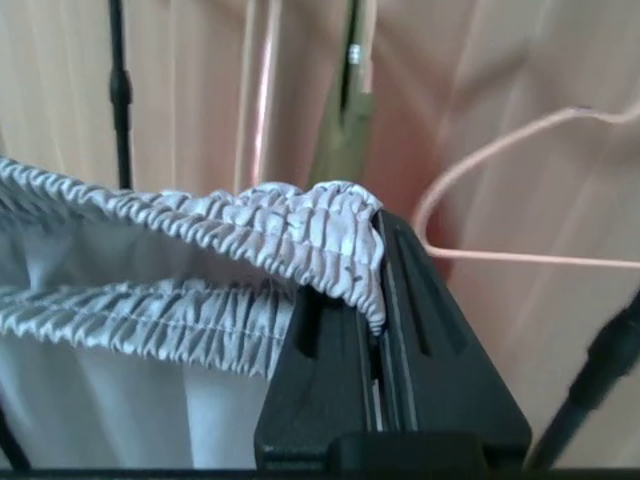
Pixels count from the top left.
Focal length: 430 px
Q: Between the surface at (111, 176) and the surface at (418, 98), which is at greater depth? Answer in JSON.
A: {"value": "surface at (111, 176)"}
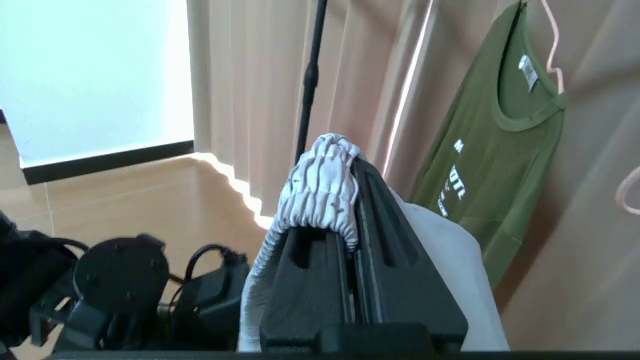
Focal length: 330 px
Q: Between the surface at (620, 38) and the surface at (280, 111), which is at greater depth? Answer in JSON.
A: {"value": "surface at (280, 111)"}
